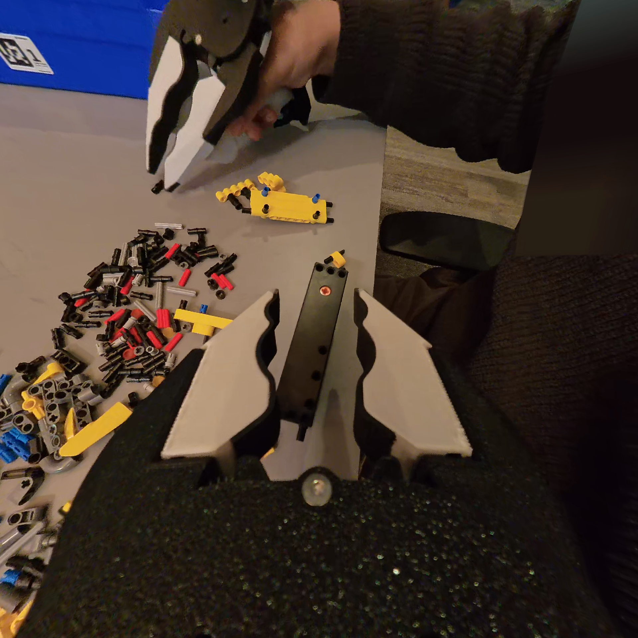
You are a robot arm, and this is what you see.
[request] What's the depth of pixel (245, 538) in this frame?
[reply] ~45 millimetres
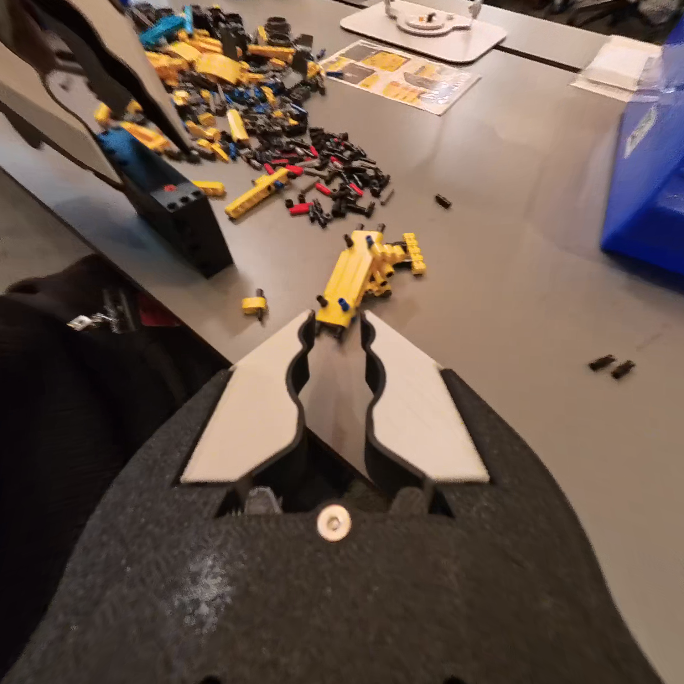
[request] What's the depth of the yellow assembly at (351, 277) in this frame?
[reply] ~189 millimetres
